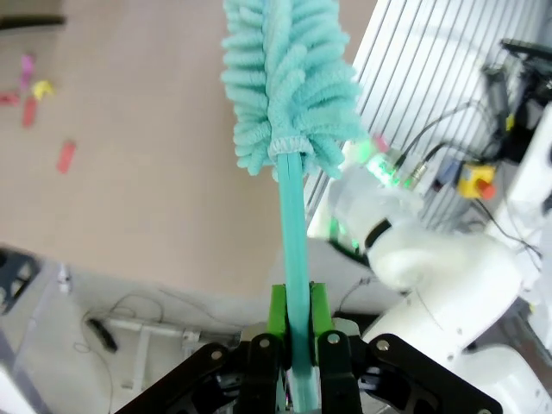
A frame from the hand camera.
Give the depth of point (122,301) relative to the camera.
168.9 cm
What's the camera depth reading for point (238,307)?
181.0 cm
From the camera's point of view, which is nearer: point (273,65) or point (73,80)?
point (273,65)
